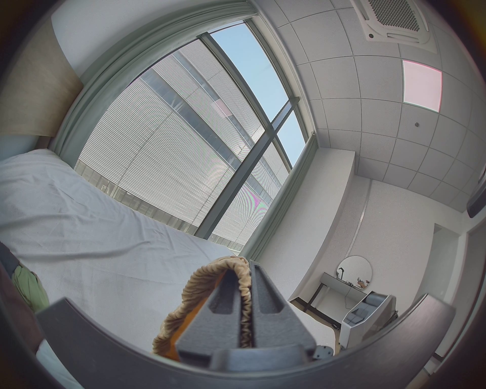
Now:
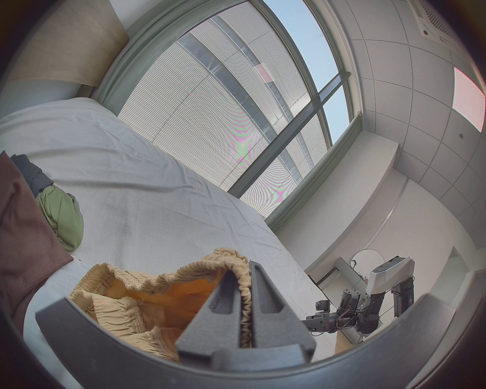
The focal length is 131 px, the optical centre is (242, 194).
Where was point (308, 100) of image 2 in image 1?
[263, 131]
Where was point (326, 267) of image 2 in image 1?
[313, 285]
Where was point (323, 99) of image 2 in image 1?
[277, 127]
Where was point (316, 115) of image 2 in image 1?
[272, 143]
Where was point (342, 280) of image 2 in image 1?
[333, 293]
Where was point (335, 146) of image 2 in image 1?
[295, 167]
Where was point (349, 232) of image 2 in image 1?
[327, 245]
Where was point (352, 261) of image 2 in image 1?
[339, 269]
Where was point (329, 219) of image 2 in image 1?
[303, 240]
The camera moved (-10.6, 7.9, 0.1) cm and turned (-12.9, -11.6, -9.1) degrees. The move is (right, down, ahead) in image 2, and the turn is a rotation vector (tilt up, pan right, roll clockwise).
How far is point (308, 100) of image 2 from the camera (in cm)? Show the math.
Match in image 1: (263, 131)
Lens distortion: too large to triangulate
Estimated depth ≈ 138.3 cm
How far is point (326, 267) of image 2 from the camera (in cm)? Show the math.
Match in image 1: (313, 285)
Lens distortion: too large to triangulate
Estimated depth ≈ 202.5 cm
